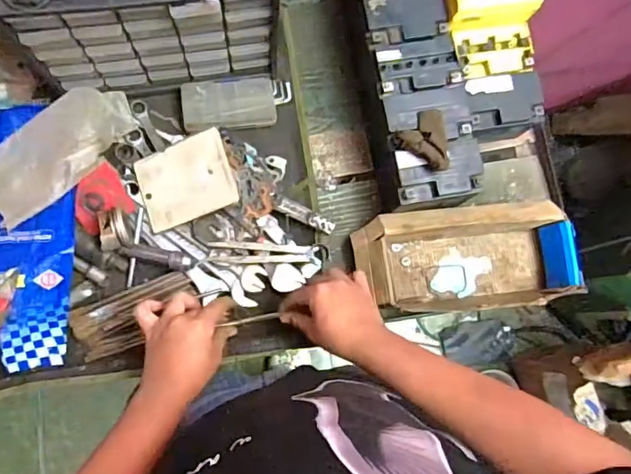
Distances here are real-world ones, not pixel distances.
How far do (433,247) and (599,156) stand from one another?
3.199ft

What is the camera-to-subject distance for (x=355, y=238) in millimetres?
695

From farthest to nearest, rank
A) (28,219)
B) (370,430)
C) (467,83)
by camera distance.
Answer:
(467,83)
(28,219)
(370,430)

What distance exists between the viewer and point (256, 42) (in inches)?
25.64

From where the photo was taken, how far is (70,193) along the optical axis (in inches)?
25.32

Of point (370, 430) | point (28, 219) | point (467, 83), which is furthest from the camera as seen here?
point (467, 83)

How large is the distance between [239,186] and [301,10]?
289 millimetres

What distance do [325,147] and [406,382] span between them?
366 mm

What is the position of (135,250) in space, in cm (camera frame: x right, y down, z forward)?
(-23.7, 1.7, 66.4)

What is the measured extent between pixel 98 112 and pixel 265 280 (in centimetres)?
30.7

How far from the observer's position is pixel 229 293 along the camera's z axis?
66.4 centimetres

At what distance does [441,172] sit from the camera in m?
0.647

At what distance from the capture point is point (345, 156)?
2.440ft

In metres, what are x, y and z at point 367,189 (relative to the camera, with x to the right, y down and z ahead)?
(0.072, -0.067, 0.731)

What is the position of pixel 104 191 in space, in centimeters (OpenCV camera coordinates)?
(-27.9, -6.0, 66.3)

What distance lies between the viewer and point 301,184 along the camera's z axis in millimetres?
715

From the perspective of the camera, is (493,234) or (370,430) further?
(493,234)

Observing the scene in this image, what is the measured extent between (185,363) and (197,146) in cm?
27.1

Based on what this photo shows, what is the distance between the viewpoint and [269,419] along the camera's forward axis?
1.243 feet

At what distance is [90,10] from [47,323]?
1.226 ft

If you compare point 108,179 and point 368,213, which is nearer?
point 108,179

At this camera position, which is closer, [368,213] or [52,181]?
[52,181]

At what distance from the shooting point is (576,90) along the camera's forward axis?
1473 mm
